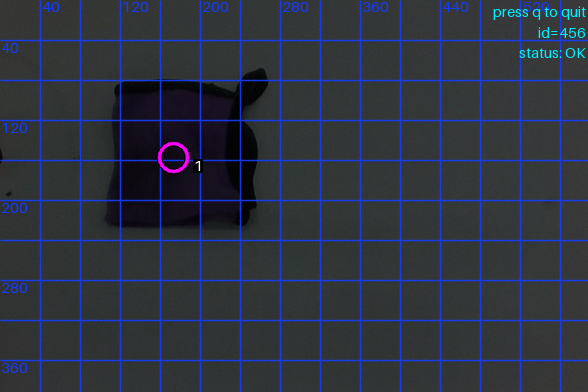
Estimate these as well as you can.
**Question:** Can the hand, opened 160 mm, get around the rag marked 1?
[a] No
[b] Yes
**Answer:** b

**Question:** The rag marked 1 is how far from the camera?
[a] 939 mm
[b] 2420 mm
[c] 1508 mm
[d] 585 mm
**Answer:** d

